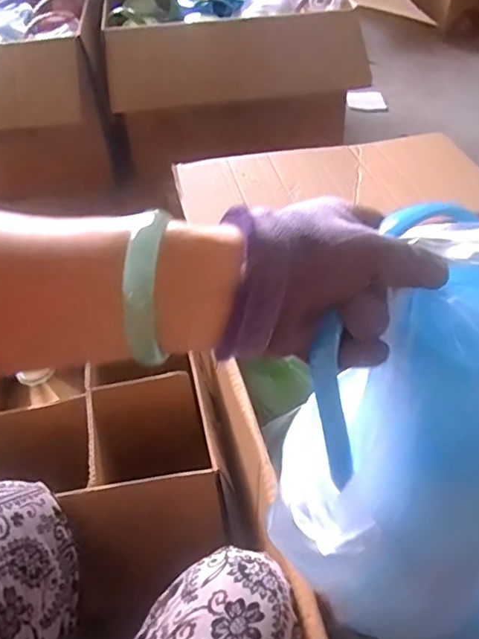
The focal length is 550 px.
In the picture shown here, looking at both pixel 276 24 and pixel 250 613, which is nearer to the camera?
pixel 250 613

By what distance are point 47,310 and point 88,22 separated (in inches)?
49.20

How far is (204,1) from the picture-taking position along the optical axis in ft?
4.591

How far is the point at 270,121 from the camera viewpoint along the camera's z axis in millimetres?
1426

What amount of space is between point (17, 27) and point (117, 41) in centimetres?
27.3

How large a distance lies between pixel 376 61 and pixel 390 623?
1695mm

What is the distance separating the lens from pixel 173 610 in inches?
17.73

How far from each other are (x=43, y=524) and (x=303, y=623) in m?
0.255

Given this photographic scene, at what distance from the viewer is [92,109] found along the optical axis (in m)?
1.380

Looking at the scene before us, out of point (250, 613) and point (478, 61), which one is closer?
point (250, 613)

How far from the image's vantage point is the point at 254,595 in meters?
0.437

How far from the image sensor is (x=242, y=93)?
135.0cm

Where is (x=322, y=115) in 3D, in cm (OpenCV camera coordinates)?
(21.6, -52.9, 143.4)

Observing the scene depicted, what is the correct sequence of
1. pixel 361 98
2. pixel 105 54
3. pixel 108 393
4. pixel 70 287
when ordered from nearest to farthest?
pixel 70 287, pixel 108 393, pixel 105 54, pixel 361 98

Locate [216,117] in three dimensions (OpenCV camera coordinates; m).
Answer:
(-0.056, -0.500, 1.373)

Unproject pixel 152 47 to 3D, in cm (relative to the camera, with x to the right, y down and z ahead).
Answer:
(-20.3, -63.9, 130.6)

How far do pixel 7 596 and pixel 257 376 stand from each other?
0.339 metres

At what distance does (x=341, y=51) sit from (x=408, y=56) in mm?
513

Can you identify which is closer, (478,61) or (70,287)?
(70,287)

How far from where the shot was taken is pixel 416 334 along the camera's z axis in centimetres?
27.6

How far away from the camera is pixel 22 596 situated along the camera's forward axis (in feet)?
1.627

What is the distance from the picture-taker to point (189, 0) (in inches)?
55.87

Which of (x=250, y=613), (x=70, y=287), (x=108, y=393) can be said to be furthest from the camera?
(x=108, y=393)
